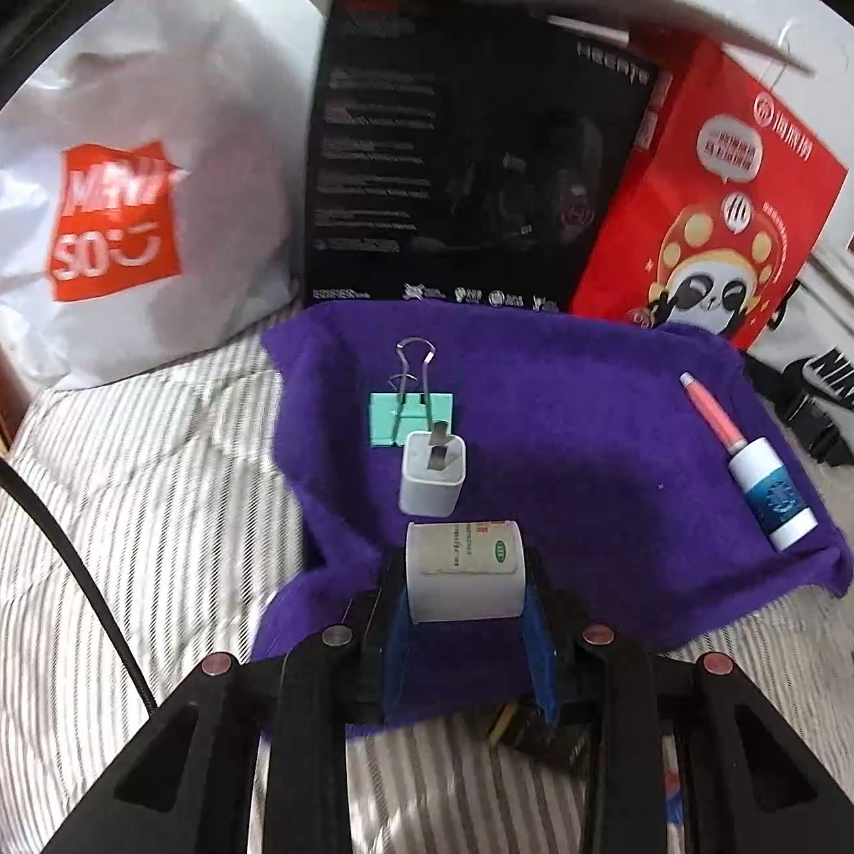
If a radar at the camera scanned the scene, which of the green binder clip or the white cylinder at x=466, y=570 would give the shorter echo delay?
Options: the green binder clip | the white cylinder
the white cylinder
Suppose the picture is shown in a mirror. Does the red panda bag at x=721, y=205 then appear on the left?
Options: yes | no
yes
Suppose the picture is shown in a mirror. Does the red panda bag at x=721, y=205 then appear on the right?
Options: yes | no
no
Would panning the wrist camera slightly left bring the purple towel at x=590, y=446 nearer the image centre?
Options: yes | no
no
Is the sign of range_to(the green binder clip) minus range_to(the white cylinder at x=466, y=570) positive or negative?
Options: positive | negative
positive
